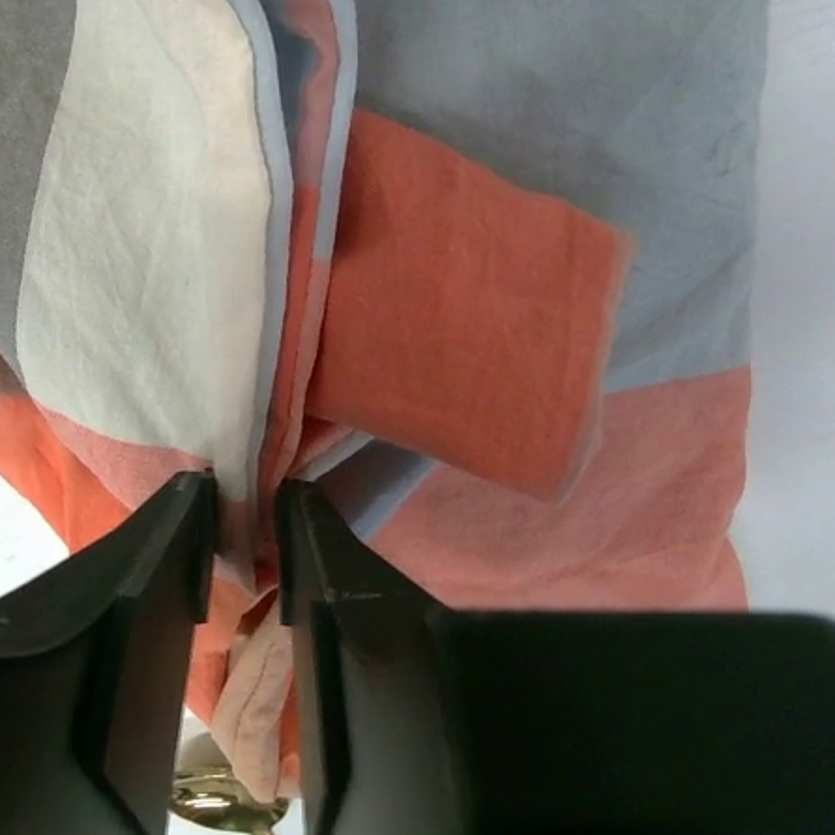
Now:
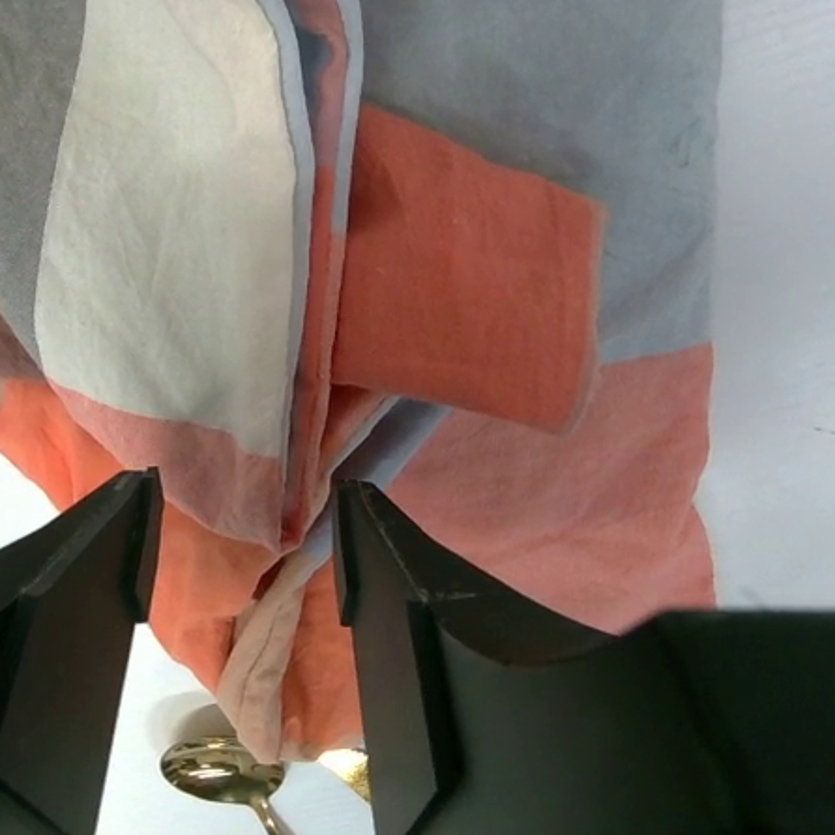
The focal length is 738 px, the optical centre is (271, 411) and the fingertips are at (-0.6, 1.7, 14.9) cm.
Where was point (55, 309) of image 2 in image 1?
[37, 330]
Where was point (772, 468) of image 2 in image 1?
[815, 499]
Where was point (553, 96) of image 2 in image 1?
[580, 99]
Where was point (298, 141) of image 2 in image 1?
[274, 161]
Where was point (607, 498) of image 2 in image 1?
[633, 530]
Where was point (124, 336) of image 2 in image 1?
[110, 359]
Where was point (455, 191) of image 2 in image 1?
[457, 215]
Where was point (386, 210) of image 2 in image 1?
[377, 233]
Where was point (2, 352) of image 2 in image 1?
out of view
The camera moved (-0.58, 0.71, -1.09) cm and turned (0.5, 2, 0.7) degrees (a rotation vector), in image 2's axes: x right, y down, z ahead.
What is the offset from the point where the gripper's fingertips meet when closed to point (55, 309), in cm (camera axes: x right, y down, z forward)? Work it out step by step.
Same point in image 1: (37, 330)
Lens distortion: small
Without the rotation = (37, 330) rotated by (-0.5, -2, -0.7) degrees = (8, 339)
Shift in x = 8 - 55 = -47 px
Pixels from centre = 8 - 271 = -263 px
Depth = (focal length * move right - pixels from centre * move ahead) / shift = (738 * (-0.58) - (-263) * (-1.09)) / (-47) = (-428.04 - 286.67) / (-47) = -714.71 / (-47) = 15.2 cm
Right of the camera = (x - centre x) * depth / focal length = (55 - 271) * 15.2 / 738 = -4.4 cm
Down from the camera = (y - centre y) * depth / focal length = (309 - 411) * 15.2 / 738 = -2.1 cm
Offset = (right, down, depth) - fingertips = (-4.4, -2.1, 15.2) - (-0.6, 1.7, 14.9) = (-3.8, -3.8, 0.3) cm
Between the fingers? no
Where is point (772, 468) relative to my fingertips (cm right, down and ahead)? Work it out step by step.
Same point in image 1: (815, 499)
Lens distortion: small
Without the rotation = (815, 499) rotated by (-0.5, -2, -0.7) degrees = (778, 497)
Shift in y = 497 - 468 = 29 px
Pixels from centre = 497 - 411 = 86 px
Depth = (focal length * move down - pixels from centre * move ahead) / shift = (738 * 0.71 - 86 * (-1.09)) / 29 = (523.98 - (-93.74)) / 29 = 617.72 / 29 = 21.3 cm
Right of the camera ≈ 14.7 cm
Down from the camera ≈ 1.7 cm
Offset = (right, down, depth) - fingertips = (14.7, 1.7, 21.3) - (-0.6, 1.7, 14.9) = (15.3, 0.0, 6.4) cm
Between the fingers? no
